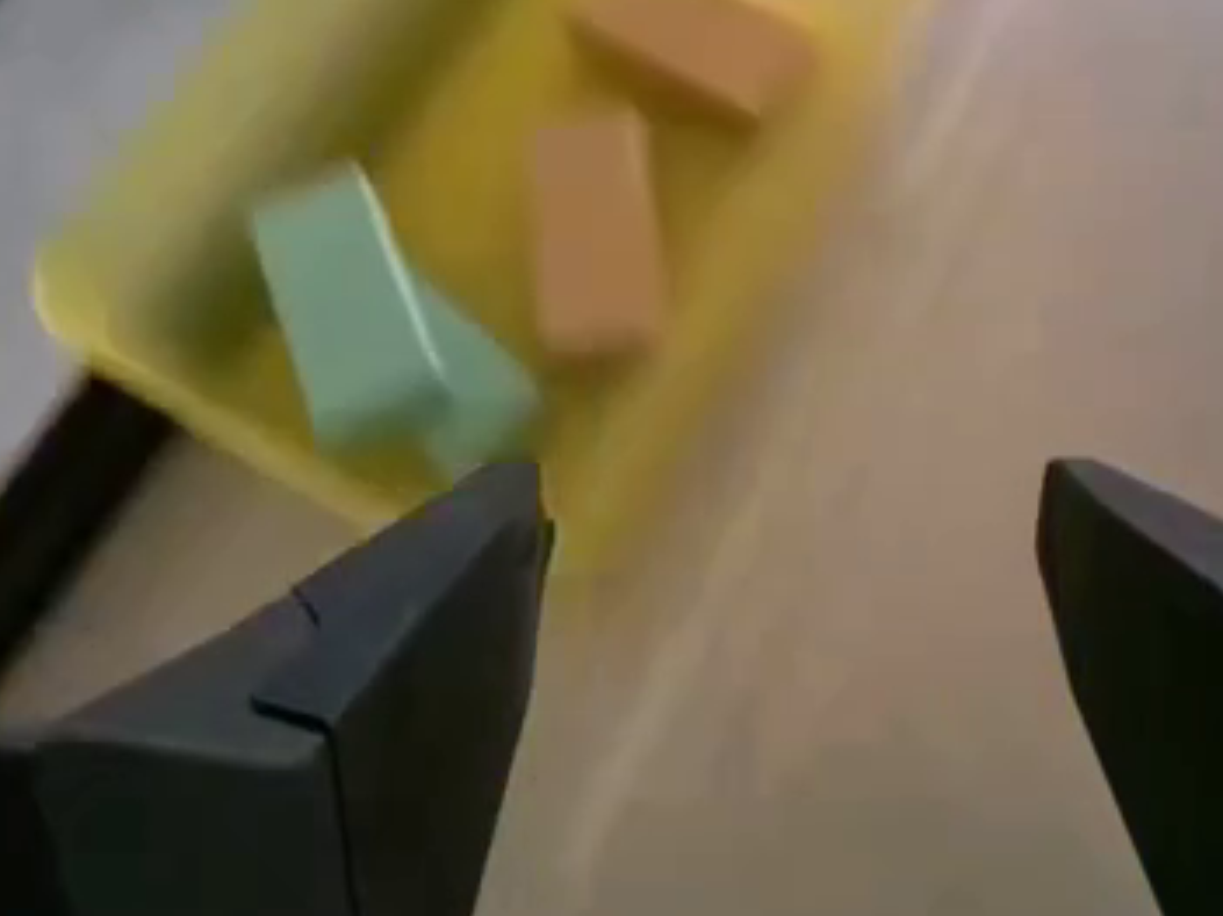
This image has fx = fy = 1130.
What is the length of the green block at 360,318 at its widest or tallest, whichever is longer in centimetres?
4.4
